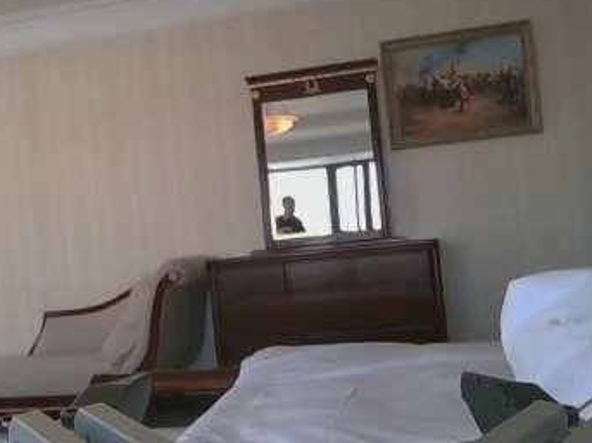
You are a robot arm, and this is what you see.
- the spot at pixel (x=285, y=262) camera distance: 335.9 centimetres
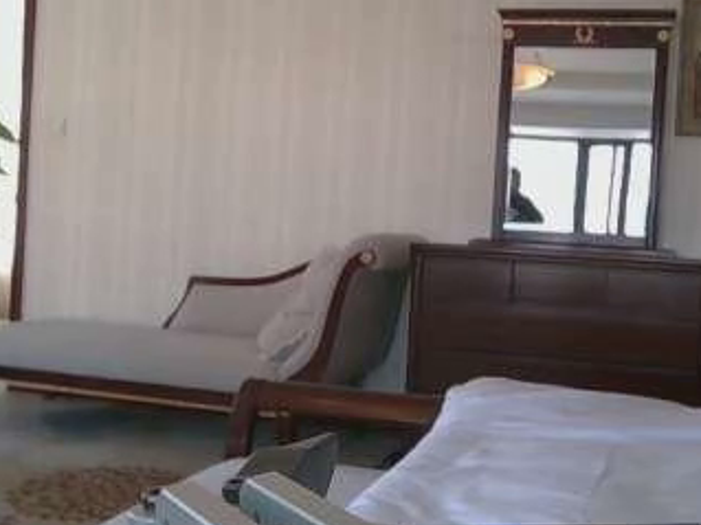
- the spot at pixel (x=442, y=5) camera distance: 374.1 centimetres
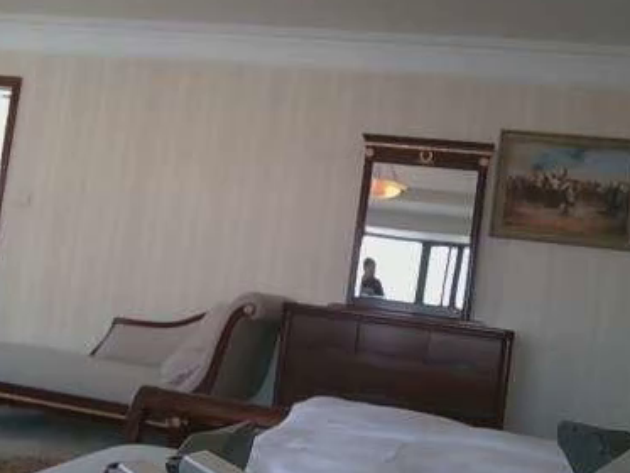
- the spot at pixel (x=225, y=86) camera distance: 413.3 centimetres
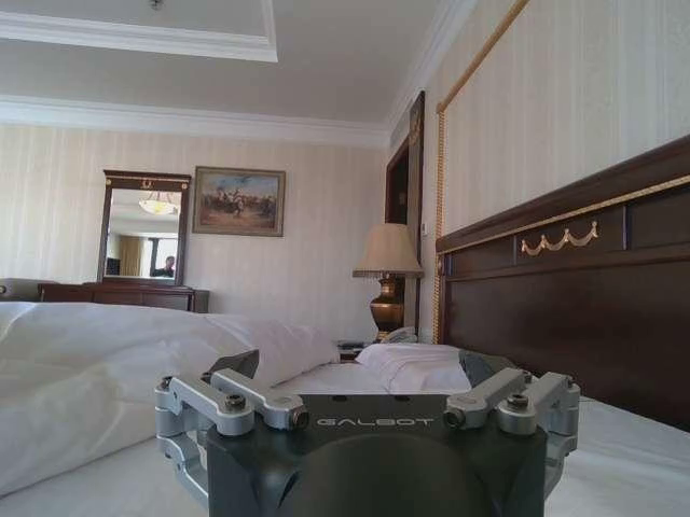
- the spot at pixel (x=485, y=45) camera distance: 178.0 centimetres
